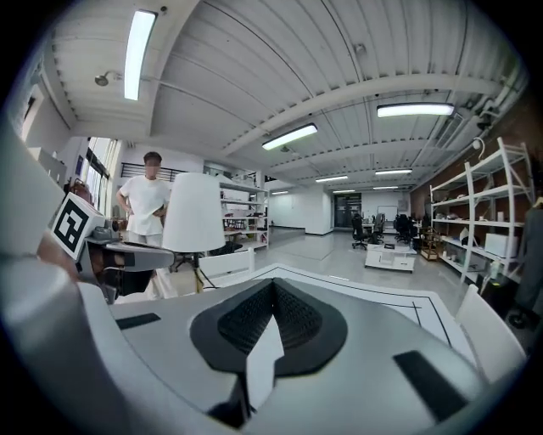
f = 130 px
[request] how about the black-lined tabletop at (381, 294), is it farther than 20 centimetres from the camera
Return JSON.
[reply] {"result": true}
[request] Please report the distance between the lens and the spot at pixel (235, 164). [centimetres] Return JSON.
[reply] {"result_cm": 360.3}
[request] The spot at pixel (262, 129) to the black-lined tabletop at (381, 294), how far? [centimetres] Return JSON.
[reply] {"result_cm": 282.7}
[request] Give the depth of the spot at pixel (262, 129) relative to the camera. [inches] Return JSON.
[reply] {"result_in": 88.3}
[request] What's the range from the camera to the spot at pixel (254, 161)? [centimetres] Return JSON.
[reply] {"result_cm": 407.5}
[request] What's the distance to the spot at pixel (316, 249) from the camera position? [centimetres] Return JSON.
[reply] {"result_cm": 391.6}
